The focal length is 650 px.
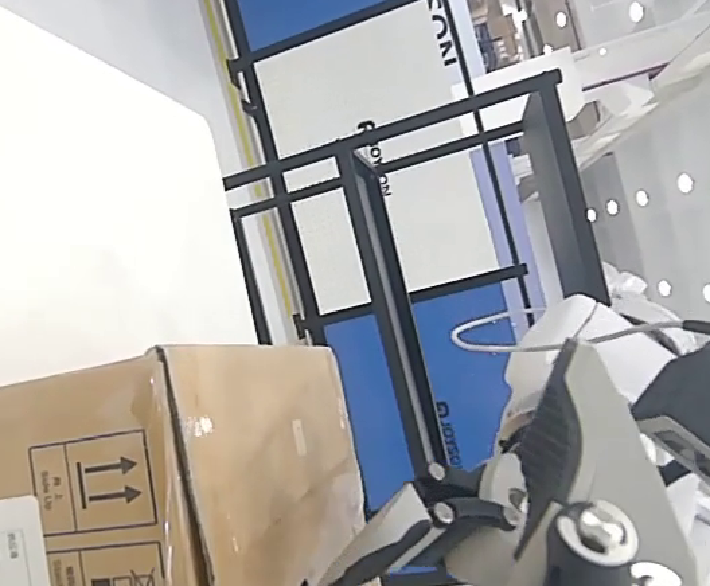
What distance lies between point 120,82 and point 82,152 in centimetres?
13.5

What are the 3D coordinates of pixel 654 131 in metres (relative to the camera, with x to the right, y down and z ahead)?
(2.666, -1.451, 6.260)

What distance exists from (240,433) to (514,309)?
306.9 cm

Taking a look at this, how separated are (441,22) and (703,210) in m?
3.772

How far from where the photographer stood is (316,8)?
323.2cm

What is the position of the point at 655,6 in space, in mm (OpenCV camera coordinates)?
(2403, -2308, 5602)

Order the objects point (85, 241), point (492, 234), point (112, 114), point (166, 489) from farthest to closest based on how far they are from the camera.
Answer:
1. point (492, 234)
2. point (112, 114)
3. point (85, 241)
4. point (166, 489)

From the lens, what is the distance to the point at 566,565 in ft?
0.267

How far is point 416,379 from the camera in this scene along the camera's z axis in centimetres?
131.3

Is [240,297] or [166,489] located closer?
[166,489]

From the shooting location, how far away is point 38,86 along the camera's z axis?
45.0 cm

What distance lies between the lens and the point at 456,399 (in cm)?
325.6

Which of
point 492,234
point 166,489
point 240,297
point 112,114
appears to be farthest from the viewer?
point 492,234

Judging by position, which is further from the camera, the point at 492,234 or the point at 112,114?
the point at 492,234

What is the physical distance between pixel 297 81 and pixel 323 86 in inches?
5.39

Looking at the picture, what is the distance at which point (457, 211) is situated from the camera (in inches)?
126.72

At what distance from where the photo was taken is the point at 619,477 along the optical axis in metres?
0.100

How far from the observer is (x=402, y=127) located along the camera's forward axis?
1101 mm

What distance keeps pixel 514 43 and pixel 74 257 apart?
18.810 ft

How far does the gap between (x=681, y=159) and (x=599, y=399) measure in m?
6.668

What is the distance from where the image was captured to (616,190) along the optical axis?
6.370 metres

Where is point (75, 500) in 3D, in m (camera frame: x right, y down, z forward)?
(-0.098, 0.073, 0.212)
